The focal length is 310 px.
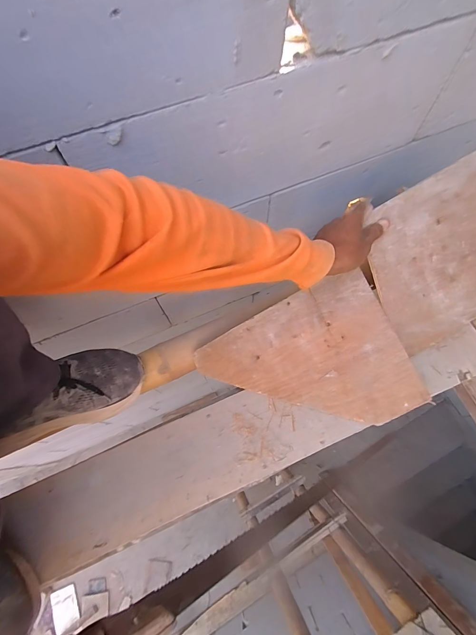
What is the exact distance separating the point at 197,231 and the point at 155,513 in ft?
1.376

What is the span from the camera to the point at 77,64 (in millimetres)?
319

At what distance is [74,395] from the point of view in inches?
17.84

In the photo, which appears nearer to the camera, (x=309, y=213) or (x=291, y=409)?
(x=291, y=409)

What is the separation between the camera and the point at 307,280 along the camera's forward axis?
15.89 inches

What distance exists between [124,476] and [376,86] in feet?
2.298

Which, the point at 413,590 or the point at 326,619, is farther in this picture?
the point at 326,619

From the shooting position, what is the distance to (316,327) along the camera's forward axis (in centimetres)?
49.6

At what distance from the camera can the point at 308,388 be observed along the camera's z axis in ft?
1.631

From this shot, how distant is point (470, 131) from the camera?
68.2cm

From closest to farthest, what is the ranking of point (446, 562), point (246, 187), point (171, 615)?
point (171, 615)
point (246, 187)
point (446, 562)

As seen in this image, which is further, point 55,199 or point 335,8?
point 335,8

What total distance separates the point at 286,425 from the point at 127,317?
0.468 meters

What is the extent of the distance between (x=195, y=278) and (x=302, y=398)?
0.294 meters

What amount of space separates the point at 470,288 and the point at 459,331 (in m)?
0.077

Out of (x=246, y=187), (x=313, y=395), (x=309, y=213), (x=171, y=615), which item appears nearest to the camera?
(x=171, y=615)

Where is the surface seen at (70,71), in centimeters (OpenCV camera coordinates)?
(-16.1, -23.4, 32.1)

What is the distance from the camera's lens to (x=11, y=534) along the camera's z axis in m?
0.443

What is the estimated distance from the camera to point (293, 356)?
0.502m

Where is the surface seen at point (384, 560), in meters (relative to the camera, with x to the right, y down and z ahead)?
(0.584, 0.968, 1.147)

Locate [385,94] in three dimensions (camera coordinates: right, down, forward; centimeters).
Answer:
(22.5, -33.5, 49.8)

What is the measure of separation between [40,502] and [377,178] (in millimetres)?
865

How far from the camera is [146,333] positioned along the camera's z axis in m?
0.854
